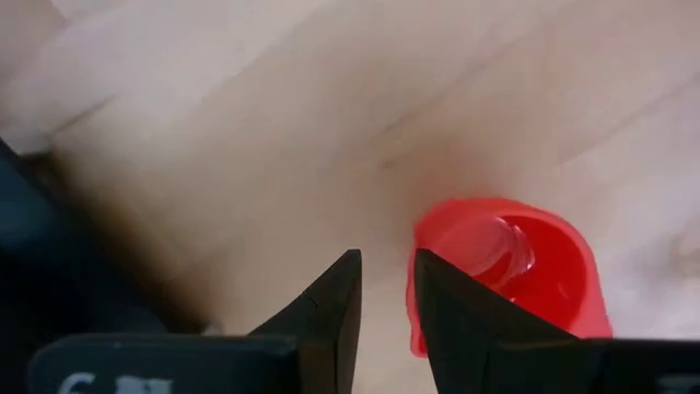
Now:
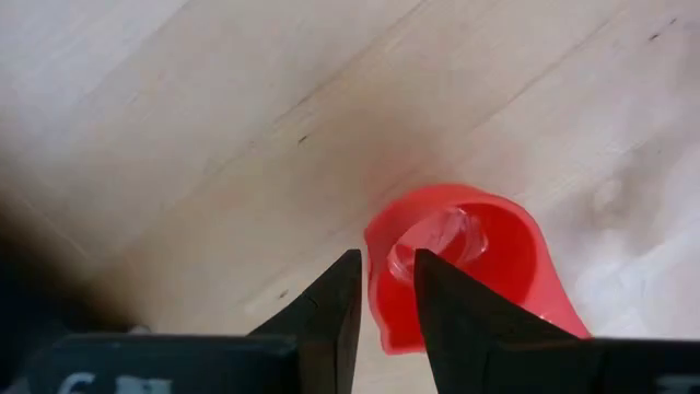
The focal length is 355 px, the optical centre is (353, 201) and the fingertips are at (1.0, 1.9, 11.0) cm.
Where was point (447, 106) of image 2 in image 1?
[531, 143]
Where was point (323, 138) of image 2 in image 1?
[405, 163]
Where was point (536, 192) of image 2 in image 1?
[617, 234]
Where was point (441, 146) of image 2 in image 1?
[519, 181]
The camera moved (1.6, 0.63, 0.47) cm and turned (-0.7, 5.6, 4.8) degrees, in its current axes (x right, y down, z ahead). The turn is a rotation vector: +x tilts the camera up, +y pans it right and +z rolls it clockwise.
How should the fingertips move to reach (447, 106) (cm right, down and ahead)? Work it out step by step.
In image 1: (531, 143)
Lens distortion: small
Without the rotation = (531, 143) rotated by (0.7, -5.6, -4.8) degrees = (485, 128)
Parallax in x = 485 - 447 = 38 px
Pixels from centre = 485 - 353 = 132 px
Depth = (focal length * move right - pixels from centre * move ahead) / parallax = (355 * 1.6 - 132 * 0.47) / 38 = (568 - 62.04) / 38 = 505.96 / 38 = 13.3 cm
Right of the camera = (x - centre x) * depth / focal length = (447 - 353) * 13.3 / 355 = 3.5 cm
Down from the camera = (y - centre y) * depth / focal length = (106 - 201) * 13.3 / 355 = -3.6 cm
From the fingertips = (right, down, depth) - fingertips = (3.5, -3.6, 13.3) - (1.0, 1.9, 11.0) = (2.5, -5.5, 2.3) cm
Is that point where the fingertips would close? no
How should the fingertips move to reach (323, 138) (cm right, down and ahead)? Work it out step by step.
In image 1: (405, 163)
Lens distortion: small
Without the rotation = (405, 163) rotated by (0.7, -5.6, -4.8) degrees = (367, 156)
Parallax in x = 367 - 323 = 44 px
Pixels from centre = 367 - 353 = 14 px
Depth = (focal length * move right - pixels from centre * move ahead) / parallax = (355 * 1.6 - 14 * 0.47) / 44 = (568 - 6.58) / 44 = 561.42 / 44 = 12.8 cm
Right of the camera = (x - centre x) * depth / focal length = (323 - 353) * 12.8 / 355 = -1.1 cm
Down from the camera = (y - centre y) * depth / focal length = (138 - 201) * 12.8 / 355 = -2.3 cm
From the fingertips = (right, down, depth) - fingertips = (-1.1, -2.3, 12.8) - (1.0, 1.9, 11.0) = (-2.1, -4.2, 1.8) cm
Is that point where the fingertips would close? no
